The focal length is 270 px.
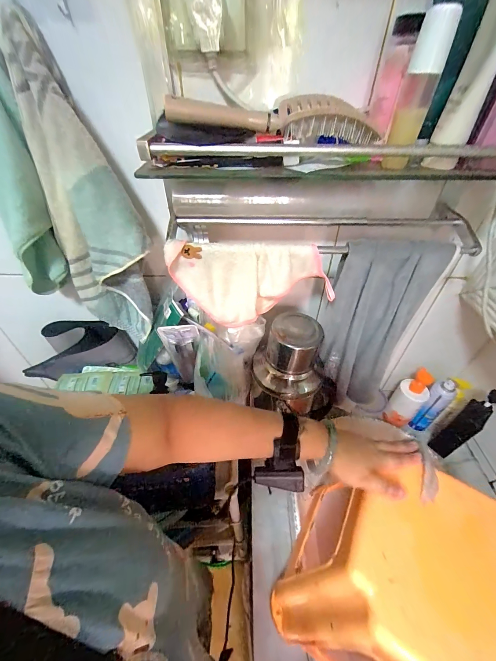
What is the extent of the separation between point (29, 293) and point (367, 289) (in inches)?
26.77

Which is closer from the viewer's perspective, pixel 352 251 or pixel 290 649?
pixel 352 251

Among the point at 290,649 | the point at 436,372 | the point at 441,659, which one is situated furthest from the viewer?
the point at 436,372

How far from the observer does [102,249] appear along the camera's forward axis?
1.391 feet

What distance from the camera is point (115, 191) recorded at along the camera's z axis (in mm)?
387

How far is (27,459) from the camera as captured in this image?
19.7cm

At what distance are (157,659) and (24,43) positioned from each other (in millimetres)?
658

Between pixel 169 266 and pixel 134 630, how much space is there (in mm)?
384

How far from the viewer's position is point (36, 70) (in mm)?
322

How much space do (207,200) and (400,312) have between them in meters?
0.362

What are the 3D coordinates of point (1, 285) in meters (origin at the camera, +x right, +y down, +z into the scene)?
(-0.522, -0.096, 0.575)

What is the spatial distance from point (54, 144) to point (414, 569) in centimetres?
70.2

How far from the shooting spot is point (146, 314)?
0.511m

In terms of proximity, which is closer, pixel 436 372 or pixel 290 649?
pixel 290 649

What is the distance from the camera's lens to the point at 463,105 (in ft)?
0.970

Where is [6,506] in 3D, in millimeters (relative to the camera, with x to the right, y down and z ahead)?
(-153, 111, 172)

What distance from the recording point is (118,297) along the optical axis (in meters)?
0.499

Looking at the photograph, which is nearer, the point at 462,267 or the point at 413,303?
the point at 413,303

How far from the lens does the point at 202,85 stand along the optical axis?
1.233 ft

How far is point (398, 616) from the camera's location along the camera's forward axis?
295mm

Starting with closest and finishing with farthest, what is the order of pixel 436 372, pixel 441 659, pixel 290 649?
pixel 441 659, pixel 290 649, pixel 436 372

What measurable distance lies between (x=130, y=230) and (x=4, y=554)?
374 millimetres

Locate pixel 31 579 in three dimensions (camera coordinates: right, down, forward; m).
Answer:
(-0.139, 0.159, 0.173)
